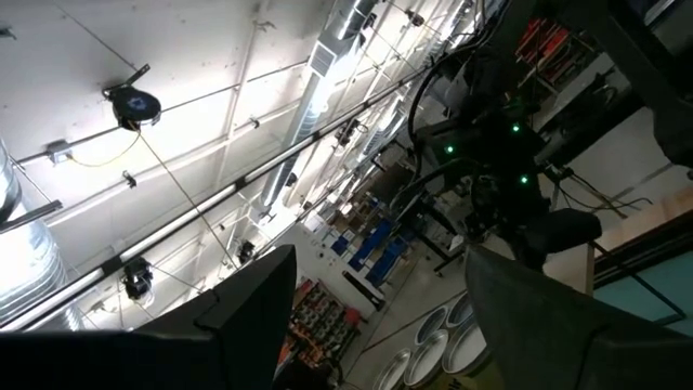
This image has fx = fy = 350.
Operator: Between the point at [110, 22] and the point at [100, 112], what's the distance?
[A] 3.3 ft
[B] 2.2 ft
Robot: B
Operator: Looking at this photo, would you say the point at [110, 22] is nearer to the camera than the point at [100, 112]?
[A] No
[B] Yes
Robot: B
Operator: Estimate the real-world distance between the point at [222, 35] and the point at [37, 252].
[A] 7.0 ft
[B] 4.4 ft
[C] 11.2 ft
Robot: A
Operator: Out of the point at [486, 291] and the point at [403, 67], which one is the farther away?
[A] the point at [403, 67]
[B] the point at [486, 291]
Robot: A
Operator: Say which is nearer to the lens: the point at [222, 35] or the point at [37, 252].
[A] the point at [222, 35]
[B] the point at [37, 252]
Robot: B
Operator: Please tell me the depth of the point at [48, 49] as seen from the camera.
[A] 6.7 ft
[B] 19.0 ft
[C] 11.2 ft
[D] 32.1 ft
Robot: A
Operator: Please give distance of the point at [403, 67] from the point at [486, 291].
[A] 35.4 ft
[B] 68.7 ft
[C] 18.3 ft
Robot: C
